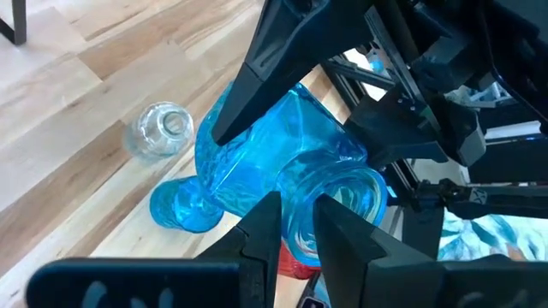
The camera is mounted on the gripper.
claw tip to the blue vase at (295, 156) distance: 20 mm
